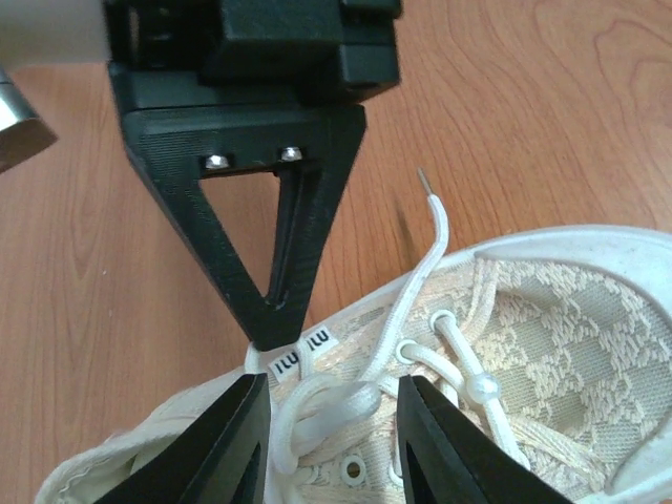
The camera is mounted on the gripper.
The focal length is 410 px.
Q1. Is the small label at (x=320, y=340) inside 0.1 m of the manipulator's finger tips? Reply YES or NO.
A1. YES

